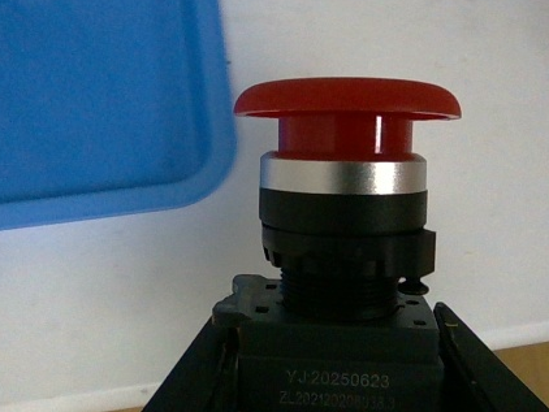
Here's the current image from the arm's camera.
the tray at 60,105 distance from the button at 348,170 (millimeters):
274
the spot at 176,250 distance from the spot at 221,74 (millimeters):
105
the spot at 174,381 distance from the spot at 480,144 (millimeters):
294
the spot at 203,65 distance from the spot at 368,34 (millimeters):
117
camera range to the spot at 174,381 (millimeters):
75
